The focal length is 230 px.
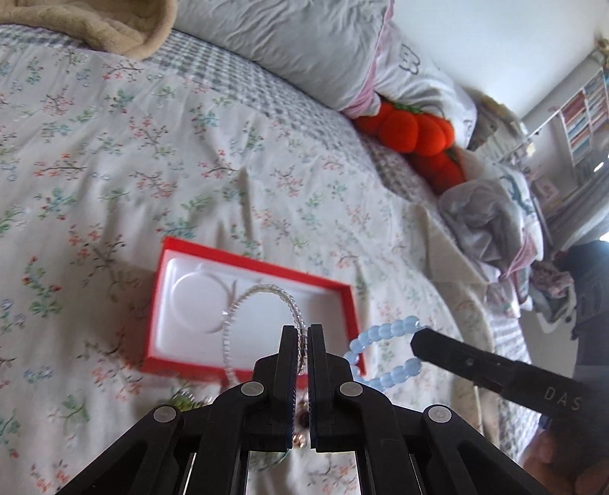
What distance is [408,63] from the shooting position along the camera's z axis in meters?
0.713

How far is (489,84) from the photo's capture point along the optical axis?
100.3 centimetres

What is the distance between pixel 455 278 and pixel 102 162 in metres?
0.663

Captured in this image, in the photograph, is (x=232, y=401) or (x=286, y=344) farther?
(x=286, y=344)

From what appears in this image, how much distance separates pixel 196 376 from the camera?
0.597 feet

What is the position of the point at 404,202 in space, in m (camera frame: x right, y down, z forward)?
(0.224, -0.122, 0.599)

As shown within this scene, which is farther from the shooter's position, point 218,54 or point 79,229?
point 218,54

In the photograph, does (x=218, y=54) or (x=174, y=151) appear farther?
(x=218, y=54)

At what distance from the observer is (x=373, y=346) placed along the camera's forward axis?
337 mm

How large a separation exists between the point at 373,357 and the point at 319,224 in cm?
21.2

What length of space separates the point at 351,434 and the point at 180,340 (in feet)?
0.505

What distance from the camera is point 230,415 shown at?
2.67 inches

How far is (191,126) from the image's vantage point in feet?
1.117

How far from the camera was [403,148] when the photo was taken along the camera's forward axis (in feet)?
2.559

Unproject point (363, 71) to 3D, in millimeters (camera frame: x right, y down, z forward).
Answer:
(147, -469, 588)

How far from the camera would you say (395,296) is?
1.401 feet

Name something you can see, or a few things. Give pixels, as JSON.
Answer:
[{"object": "clear beaded bracelet", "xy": [263, 293]}]

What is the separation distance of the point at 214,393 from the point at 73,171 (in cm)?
26.0
